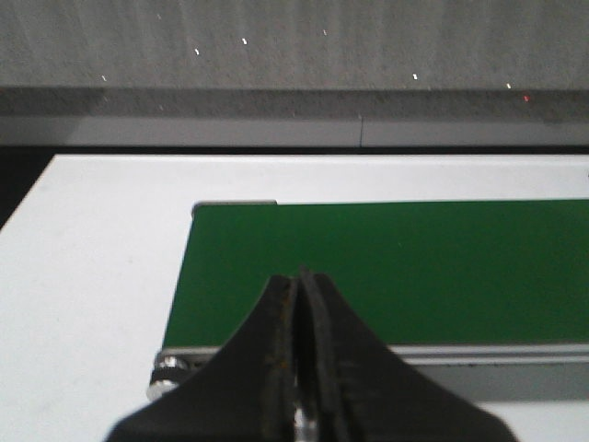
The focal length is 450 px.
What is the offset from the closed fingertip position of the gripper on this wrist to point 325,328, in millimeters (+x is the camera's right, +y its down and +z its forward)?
(6, -10, -33)

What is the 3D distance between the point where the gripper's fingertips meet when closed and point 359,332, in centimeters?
3.7

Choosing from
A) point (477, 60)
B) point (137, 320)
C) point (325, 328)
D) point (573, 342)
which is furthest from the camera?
point (477, 60)

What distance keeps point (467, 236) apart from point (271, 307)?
33.8cm

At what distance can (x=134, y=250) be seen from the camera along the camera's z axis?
47.7cm

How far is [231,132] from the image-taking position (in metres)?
0.602

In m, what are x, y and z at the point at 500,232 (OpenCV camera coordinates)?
(0.178, 0.026, 0.396)

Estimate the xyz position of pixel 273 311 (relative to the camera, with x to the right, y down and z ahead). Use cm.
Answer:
(-0.4, 2.2, 9.0)

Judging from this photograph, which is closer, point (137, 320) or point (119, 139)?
point (137, 320)

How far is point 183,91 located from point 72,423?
14.80 inches

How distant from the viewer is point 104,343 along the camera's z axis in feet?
1.288

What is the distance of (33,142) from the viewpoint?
617mm

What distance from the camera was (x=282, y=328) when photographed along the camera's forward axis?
0.083 metres

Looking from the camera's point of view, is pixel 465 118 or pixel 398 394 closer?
pixel 398 394

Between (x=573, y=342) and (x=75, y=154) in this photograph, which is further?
(x=75, y=154)

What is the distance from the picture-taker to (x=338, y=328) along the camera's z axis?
0.083 meters

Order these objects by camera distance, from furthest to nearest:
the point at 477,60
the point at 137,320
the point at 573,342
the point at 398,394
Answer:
1. the point at 477,60
2. the point at 137,320
3. the point at 573,342
4. the point at 398,394

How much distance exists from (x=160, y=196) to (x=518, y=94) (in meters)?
0.453

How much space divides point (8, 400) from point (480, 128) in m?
0.577

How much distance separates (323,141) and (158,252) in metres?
0.263

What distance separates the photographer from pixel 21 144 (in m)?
0.619

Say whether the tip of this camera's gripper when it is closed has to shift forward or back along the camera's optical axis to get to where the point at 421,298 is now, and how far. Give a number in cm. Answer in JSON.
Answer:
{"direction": "forward", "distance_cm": 22.5}

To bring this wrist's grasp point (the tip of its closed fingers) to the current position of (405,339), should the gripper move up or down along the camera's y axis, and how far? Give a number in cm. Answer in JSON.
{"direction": "down", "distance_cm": 6.2}

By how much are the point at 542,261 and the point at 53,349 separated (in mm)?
411

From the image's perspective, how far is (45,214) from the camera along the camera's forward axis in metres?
0.523

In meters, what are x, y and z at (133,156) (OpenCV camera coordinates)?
(-0.219, -0.063, 0.618)

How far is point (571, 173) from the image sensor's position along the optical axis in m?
0.582
